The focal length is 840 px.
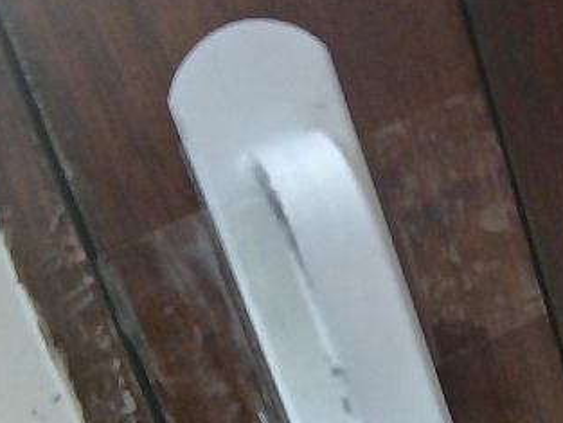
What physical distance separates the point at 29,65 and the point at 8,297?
41mm

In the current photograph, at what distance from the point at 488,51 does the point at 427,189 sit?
0.029 metres

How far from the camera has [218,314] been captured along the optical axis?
0.510 ft

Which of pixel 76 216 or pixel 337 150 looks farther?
pixel 76 216

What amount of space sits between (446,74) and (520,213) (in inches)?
1.22

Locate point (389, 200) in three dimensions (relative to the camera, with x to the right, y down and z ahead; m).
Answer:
(0.020, -0.002, 0.159)

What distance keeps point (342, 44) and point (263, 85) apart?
1.7cm

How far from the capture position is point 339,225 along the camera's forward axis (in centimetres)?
12.3

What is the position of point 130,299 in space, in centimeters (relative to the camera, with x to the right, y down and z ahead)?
(-2.7, 1.6, 15.4)

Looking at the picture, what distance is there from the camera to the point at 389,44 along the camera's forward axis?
0.157 meters

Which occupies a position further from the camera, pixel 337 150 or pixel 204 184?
pixel 204 184

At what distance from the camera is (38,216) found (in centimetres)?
15.1

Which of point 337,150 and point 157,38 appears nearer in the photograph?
point 337,150

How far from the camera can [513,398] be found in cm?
16.5

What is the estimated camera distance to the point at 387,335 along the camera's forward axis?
12.4 cm

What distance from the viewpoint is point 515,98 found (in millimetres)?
161

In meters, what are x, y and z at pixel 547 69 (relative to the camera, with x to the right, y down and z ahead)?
(0.051, -0.027, 0.161)

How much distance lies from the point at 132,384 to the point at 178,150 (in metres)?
0.043

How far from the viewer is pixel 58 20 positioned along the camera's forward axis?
15.0 centimetres

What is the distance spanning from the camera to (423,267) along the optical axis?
0.527 feet

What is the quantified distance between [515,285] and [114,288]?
0.251 ft
